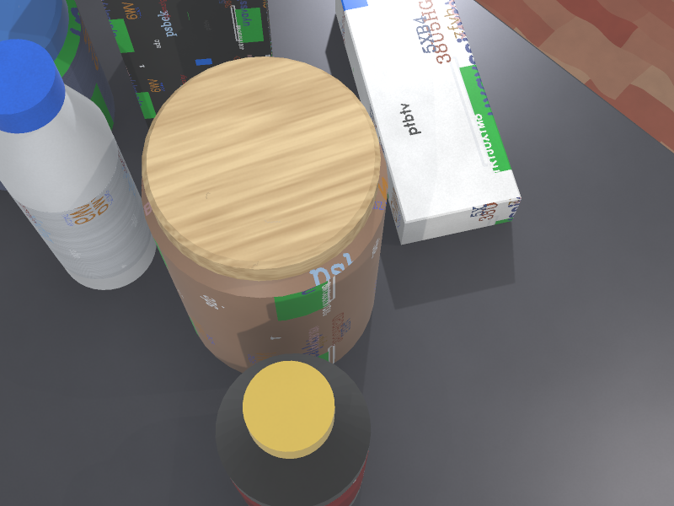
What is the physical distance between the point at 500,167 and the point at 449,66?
60 millimetres

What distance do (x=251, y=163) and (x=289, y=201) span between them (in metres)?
0.019

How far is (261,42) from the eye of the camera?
39.5 cm

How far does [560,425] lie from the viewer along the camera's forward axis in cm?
42.6

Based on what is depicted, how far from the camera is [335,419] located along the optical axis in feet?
1.049

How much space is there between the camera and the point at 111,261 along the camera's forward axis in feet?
1.379

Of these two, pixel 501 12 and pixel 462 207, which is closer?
pixel 462 207

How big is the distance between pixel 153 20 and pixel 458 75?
161 millimetres

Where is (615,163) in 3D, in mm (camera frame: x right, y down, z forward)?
(142, -46, 476)

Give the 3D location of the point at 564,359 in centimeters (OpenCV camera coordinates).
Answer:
(10.7, 5.0, 43.7)

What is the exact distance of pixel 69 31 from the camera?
409mm

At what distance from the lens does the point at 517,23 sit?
1.251m

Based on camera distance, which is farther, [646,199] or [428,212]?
[646,199]

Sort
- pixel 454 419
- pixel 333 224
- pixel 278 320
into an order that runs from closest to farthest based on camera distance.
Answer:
pixel 333 224 → pixel 278 320 → pixel 454 419

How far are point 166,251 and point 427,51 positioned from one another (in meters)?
0.203

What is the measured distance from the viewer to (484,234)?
1.513 feet

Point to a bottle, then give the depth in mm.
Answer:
(69, 172), 348 mm

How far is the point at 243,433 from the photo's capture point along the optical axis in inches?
12.63
